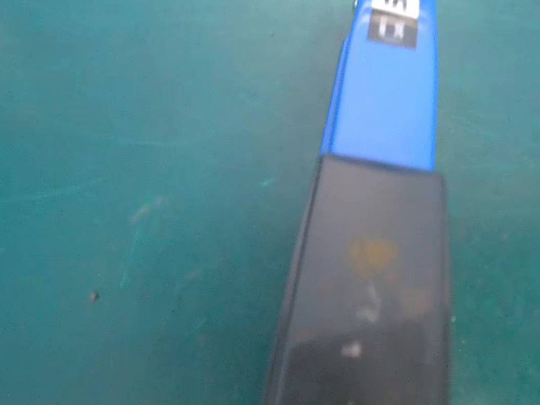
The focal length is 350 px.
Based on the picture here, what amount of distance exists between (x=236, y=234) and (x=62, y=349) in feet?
0.21

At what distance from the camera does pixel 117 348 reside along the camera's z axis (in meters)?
0.11

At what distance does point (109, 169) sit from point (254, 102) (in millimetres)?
57

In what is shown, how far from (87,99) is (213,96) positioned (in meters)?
0.05

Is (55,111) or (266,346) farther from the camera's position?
(55,111)

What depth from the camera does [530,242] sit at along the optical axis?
107 millimetres

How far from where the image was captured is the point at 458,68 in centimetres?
13.6

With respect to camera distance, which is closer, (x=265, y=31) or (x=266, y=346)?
(x=266, y=346)

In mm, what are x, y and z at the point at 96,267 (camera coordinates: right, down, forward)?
(-56, 21, 125)

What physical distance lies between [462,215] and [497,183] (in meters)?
0.02

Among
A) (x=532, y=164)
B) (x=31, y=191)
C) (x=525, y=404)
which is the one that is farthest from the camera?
(x=31, y=191)

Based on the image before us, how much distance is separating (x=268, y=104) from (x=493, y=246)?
9.6 cm

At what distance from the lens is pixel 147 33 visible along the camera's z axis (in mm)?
159

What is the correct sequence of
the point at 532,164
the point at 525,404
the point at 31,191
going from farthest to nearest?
the point at 31,191 → the point at 532,164 → the point at 525,404

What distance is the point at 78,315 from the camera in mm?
119

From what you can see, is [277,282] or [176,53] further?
[176,53]

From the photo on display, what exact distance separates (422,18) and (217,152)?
0.08 m

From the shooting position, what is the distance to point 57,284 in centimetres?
12.4

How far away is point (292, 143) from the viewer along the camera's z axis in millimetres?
133

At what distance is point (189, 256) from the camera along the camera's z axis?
122mm

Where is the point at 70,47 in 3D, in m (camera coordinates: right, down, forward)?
(-0.076, -0.055, 0.160)

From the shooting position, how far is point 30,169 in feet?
0.47

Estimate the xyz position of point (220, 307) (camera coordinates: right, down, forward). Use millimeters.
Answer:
(-16, 32, 114)
